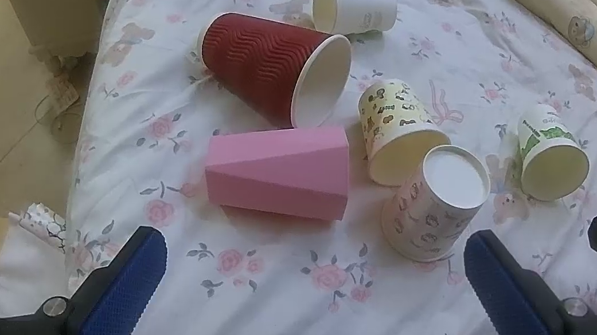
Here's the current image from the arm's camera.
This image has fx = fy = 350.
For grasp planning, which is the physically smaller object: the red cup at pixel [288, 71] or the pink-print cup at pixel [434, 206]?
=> The pink-print cup.
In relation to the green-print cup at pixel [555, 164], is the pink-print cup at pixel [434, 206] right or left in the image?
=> Left.
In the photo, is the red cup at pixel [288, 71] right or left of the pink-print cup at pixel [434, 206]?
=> Left.
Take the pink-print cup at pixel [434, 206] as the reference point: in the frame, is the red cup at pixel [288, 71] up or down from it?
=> Up.
